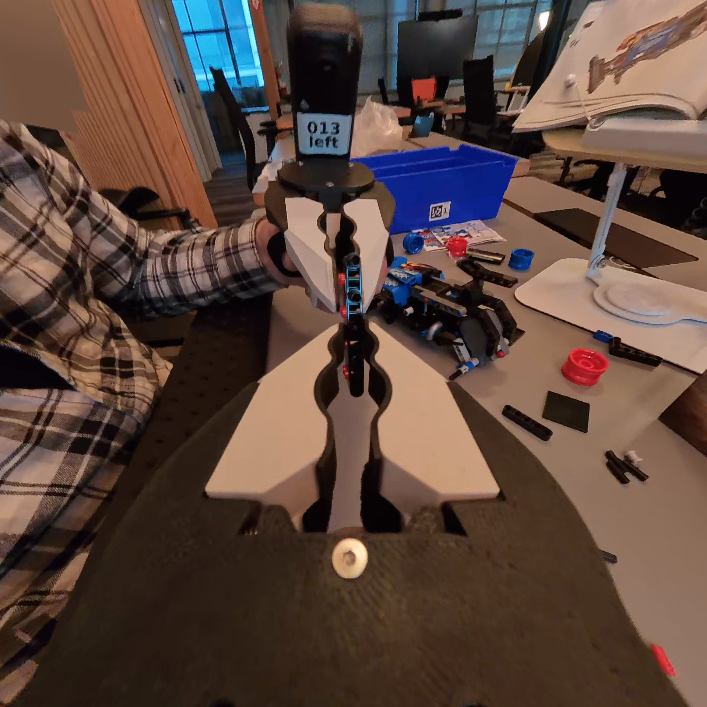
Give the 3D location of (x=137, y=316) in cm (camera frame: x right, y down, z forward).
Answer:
(-29.0, -5.0, 39.9)

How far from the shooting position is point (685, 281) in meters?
0.388

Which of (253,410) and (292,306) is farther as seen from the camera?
(292,306)

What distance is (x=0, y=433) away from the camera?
16.4cm

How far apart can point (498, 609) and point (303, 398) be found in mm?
62

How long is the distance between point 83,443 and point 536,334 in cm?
42.2

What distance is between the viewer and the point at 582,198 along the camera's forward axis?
65.2 centimetres

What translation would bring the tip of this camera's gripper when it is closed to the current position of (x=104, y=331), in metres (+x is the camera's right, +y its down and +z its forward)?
(-0.232, -0.006, 0.124)

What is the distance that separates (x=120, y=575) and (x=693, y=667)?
253mm

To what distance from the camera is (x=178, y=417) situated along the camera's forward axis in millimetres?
258

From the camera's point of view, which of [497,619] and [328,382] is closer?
[497,619]

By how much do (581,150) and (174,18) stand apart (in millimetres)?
6718

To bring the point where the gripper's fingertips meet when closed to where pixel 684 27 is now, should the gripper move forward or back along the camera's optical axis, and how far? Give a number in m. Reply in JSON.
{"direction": "forward", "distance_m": 0.099}

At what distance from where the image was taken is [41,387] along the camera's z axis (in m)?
0.195

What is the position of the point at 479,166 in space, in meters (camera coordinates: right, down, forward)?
(0.222, -0.328, 0.522)

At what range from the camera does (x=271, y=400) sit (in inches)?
3.43

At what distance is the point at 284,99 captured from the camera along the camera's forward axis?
2.233 meters

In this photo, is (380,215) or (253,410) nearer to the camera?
(253,410)

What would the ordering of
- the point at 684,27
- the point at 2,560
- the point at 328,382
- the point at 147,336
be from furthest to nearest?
the point at 147,336 > the point at 684,27 > the point at 2,560 > the point at 328,382

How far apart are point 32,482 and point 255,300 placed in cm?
27.2

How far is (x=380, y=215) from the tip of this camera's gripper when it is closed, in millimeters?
94

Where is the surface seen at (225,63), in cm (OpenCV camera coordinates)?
(-210.1, -474.8, 485.7)

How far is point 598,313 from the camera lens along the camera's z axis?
347mm

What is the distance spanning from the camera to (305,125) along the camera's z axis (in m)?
0.218

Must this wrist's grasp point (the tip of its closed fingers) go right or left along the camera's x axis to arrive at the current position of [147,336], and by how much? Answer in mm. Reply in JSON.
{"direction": "left", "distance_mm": 340}

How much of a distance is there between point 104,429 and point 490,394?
31.7 centimetres

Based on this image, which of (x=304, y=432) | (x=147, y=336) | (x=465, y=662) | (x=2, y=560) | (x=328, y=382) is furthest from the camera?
(x=147, y=336)
